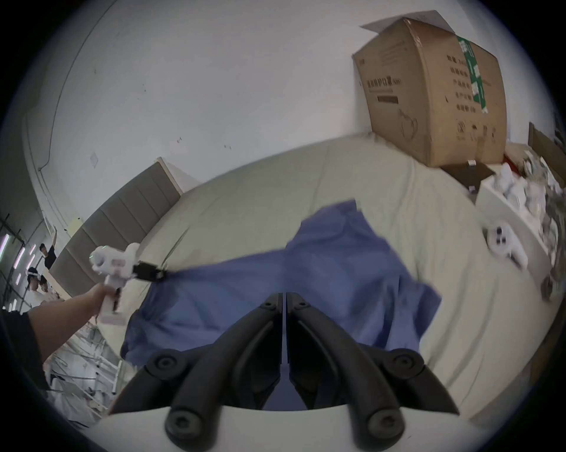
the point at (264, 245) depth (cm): 37.9
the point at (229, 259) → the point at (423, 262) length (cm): 40.0
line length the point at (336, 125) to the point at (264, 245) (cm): 88.2
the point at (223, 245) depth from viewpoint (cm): 43.4
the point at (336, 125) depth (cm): 85.4
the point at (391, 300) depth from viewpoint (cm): 17.9
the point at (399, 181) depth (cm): 38.3
